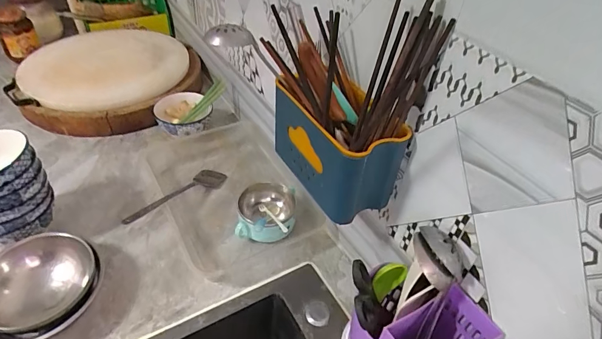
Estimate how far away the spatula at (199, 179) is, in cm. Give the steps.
Endpoints: (122, 219), (227, 178)
Physical span: about 21.9 cm
Span in the image = sqrt((227 - 122)^2 + (219 - 178)^2) = 113 px
Focal length: about 380 px
Depth = focal length * physical span / span in the image = 380 * 21.9 / 113 = 73.6 cm
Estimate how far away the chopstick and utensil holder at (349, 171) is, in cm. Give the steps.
Endpoints: (275, 89), (412, 135)
Physical span: about 19.9 cm
Span in the image = sqrt((412 - 275)^2 + (135 - 89)^2) = 145 px
Depth = focal length * physical span / span in the image = 380 * 19.9 / 145 = 52.2 cm
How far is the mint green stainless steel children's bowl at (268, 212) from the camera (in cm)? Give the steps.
Endpoints: (237, 212), (294, 212)
Physical span: about 11.0 cm
Span in the image = 294 - 237 = 57 px
Depth = focal length * physical span / span in the image = 380 * 11.0 / 57 = 73.3 cm
